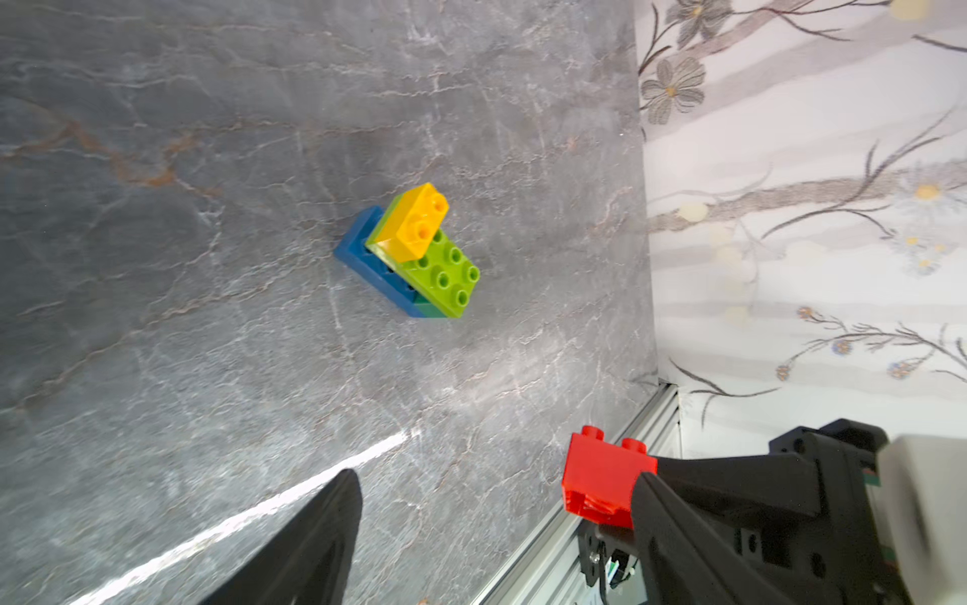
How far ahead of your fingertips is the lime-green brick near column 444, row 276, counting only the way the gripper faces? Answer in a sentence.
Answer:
Counting only the direction the gripper points, the lime-green brick near column 444, row 276 is ahead of the jaw tips by 10.9 cm.
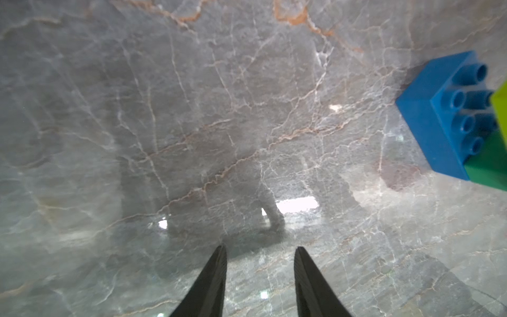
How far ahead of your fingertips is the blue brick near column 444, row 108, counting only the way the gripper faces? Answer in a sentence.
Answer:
Counting only the direction the gripper points, the blue brick near column 444, row 108 is ahead of the jaw tips by 2.9 cm.
